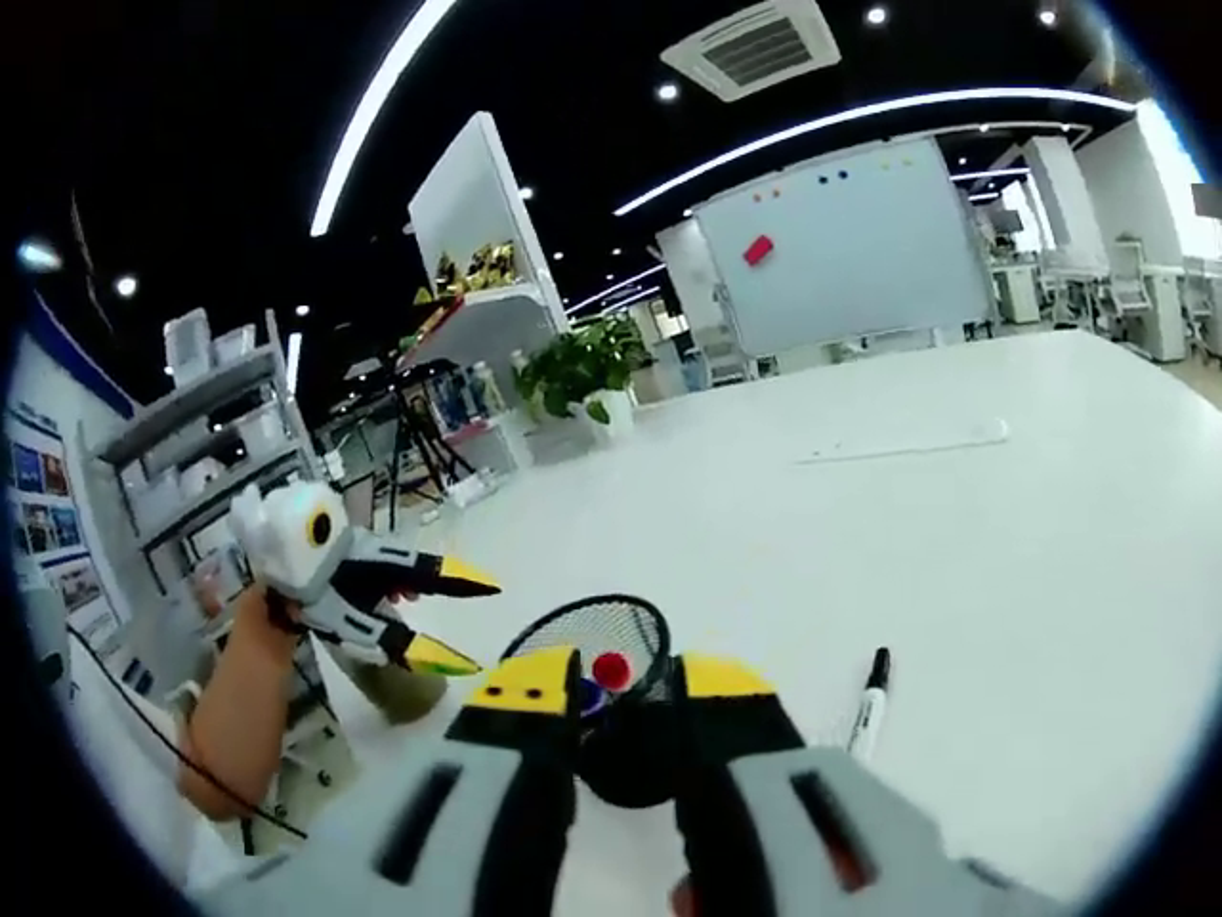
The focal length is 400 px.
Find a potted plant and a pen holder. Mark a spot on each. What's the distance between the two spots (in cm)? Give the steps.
Potted plant: pixel (592, 363), depth ≈ 94.8 cm
Pen holder: pixel (583, 631), depth ≈ 20.4 cm
Difference in the image plane ≈ 32.7 cm
Depth difference = 94.8 − 20.4 = 74.4 cm
Distance = √(difference in the image plane² + depth difference²) = √(32.7² + 74.4²) = 81.3 cm
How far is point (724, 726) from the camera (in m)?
0.06
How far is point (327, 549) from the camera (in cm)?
21.5
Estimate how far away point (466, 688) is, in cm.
29.7
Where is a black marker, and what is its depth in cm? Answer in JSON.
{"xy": [869, 700], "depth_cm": 15.5}
